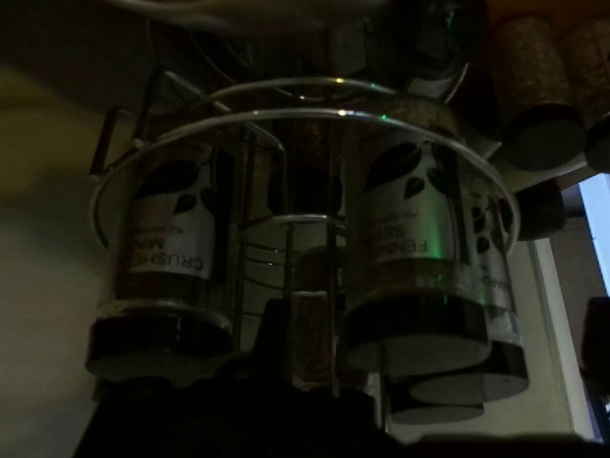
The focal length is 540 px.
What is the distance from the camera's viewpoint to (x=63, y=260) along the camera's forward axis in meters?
0.264

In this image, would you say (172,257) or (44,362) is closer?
(172,257)

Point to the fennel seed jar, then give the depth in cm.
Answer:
[409,204], 16.4 cm

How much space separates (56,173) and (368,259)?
0.187 meters

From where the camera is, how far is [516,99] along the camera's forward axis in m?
0.299

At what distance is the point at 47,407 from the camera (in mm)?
237

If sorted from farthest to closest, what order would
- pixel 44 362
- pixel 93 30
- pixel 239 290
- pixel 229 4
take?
pixel 93 30 → pixel 44 362 → pixel 239 290 → pixel 229 4

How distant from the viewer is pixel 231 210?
0.192 meters

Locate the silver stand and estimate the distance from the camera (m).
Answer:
(340, 113), 0.164 m

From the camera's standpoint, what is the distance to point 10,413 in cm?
22.8

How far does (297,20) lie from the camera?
0.132 meters

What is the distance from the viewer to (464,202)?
0.568 ft

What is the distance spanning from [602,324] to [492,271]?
0.059 metres

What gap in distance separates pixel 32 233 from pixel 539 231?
374 mm

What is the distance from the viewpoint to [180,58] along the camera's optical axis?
33.9cm

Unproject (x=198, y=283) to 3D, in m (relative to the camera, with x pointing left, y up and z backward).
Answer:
(0.033, -0.017, -0.170)

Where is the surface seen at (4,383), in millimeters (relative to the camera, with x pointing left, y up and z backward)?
(123, -64, -231)

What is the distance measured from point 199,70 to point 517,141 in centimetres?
19.6

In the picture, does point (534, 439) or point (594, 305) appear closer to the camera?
point (534, 439)

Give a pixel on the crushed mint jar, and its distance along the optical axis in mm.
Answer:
[169, 218], 176 mm
